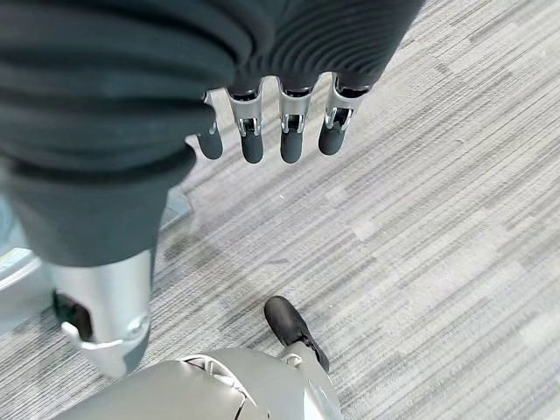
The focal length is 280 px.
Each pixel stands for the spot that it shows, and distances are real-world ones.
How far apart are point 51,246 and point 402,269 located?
64.7 centimetres

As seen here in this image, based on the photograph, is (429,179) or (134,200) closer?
(134,200)

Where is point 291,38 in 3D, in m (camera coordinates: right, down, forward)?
(0.006, -0.041, 0.061)

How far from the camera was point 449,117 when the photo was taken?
2.131 ft

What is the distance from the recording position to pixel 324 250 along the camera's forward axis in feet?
2.049

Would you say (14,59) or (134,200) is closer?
(14,59)

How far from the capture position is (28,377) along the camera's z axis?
0.605m

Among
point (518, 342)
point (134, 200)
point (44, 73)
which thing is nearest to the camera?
point (44, 73)

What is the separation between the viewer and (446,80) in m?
0.666

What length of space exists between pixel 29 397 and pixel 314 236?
0.724 m

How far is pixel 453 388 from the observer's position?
1.822ft

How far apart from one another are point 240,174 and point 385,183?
34.4 cm

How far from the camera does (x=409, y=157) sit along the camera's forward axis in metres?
0.643

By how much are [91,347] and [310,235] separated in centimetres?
53.0

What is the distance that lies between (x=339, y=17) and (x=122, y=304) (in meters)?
0.123

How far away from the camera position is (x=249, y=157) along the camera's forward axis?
20.3cm

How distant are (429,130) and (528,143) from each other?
0.214 m

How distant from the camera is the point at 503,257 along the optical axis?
0.589m

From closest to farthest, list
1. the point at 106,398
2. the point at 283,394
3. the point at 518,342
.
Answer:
the point at 106,398 < the point at 283,394 < the point at 518,342

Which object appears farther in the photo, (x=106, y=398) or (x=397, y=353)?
(x=397, y=353)

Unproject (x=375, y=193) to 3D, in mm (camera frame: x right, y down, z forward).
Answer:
(252, -66, 637)

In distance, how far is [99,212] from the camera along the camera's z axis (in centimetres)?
6.1

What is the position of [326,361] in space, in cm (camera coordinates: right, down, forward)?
(12.2, 28.1, 55.5)
